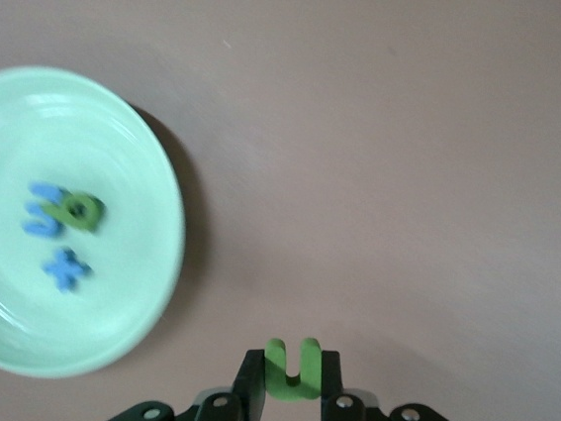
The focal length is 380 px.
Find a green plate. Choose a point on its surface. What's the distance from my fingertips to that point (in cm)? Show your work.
Where the fingertips would meet: at (291, 387), depth ≈ 16.4 cm
Green plate: at (67, 134), depth ≈ 26.7 cm
Forward = object depth − fingertip depth = 26.7 − 16.4 = 10.3 cm
Right of the fingertips ≈ -16.4 cm
Down from the fingertips ≈ -13.8 cm
Total distance = √(forward² + right² + down²) = √(10.3² + (-16.4)² + (-13.8)²) = 23.8 cm
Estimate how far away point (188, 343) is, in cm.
26.9
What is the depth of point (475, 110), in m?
0.245
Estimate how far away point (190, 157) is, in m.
0.264
